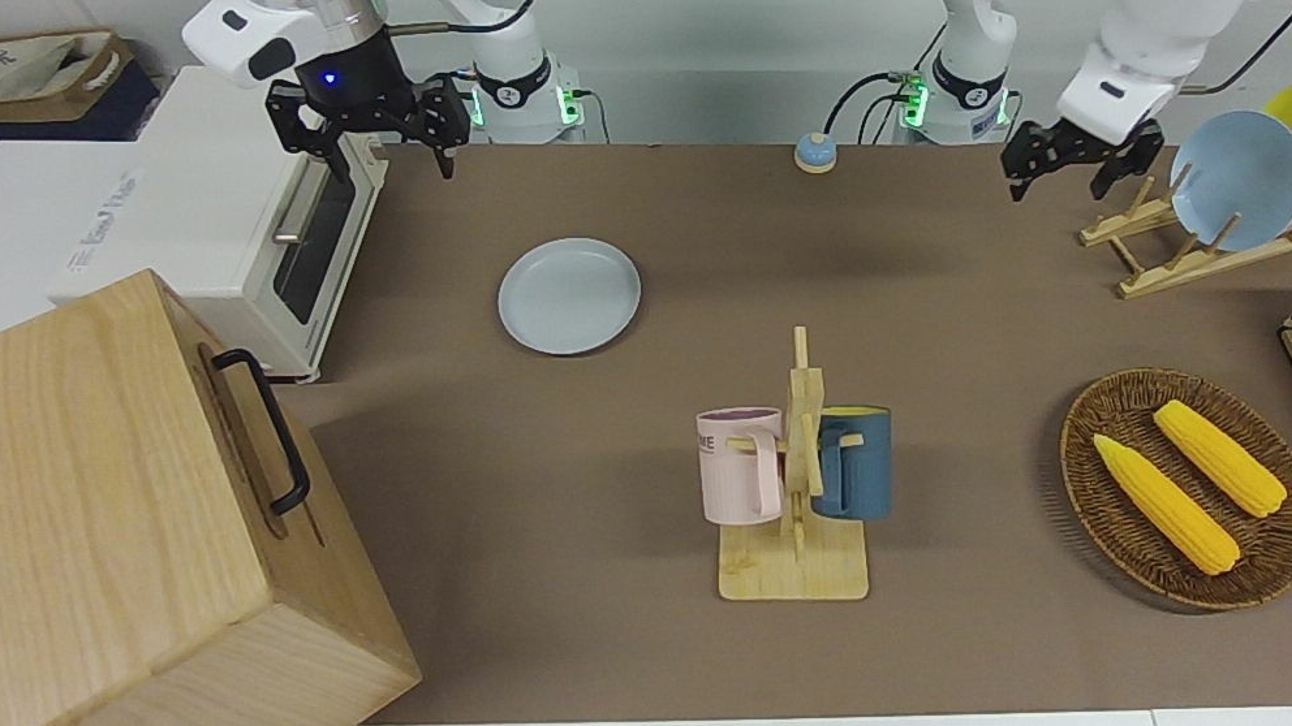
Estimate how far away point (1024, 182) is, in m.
0.83
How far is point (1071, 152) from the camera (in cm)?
78.8
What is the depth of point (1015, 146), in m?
0.80
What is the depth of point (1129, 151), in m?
0.83
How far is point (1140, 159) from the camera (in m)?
0.81
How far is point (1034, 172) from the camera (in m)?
0.81
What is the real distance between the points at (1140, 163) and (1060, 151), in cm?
9.6
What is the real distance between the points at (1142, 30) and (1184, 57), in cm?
4.4
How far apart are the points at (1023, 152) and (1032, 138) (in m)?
0.02
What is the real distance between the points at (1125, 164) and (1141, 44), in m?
0.20
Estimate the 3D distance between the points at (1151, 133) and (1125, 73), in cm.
14.1
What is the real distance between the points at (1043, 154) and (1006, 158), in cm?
3.7
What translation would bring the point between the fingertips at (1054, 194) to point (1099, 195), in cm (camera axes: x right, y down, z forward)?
4.6, 0.3, -0.9
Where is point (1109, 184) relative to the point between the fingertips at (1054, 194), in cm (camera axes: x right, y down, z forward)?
4.8, -0.8, -2.7
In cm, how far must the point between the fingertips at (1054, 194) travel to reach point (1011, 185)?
5.9
